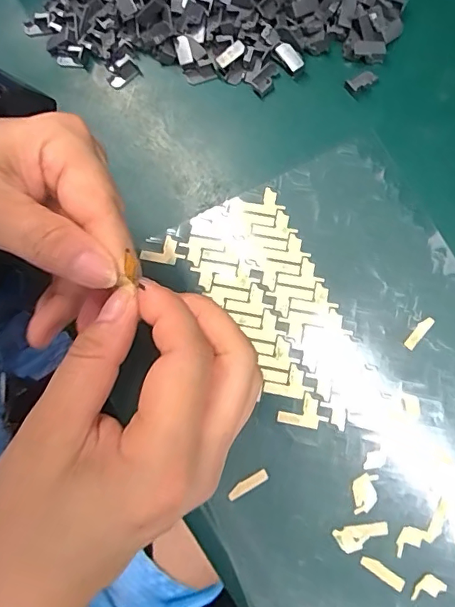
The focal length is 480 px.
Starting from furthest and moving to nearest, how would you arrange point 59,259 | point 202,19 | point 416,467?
point 202,19 > point 416,467 > point 59,259

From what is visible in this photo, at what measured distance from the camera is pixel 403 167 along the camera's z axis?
0.279 m

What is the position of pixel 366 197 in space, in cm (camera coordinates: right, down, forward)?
(8.8, -6.9, 28.1)

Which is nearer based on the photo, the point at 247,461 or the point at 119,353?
the point at 119,353

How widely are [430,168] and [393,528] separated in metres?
0.200

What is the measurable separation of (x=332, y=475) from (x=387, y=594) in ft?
0.186

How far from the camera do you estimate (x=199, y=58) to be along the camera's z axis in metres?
0.300

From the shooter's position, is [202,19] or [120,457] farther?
[202,19]

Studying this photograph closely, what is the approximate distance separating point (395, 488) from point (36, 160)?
0.230m

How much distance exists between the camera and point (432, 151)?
27.8cm

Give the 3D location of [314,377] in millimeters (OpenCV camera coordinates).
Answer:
(51, 35, 272)

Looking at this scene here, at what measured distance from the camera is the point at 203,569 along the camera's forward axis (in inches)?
15.46

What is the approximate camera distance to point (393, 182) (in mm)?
279

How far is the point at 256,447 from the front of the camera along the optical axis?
275 mm

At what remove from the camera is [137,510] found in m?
0.158

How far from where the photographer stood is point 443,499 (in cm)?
25.7

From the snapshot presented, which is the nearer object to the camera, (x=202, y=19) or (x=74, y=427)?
(x=74, y=427)

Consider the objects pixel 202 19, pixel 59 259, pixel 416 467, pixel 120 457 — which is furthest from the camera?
pixel 202 19

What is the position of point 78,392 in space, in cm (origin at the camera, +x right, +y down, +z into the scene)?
(-4.7, 2.5, 17.4)

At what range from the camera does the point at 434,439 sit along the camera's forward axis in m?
0.261

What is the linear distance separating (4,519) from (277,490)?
0.468ft

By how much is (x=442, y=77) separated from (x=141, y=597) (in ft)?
1.354

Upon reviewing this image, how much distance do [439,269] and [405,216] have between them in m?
0.037
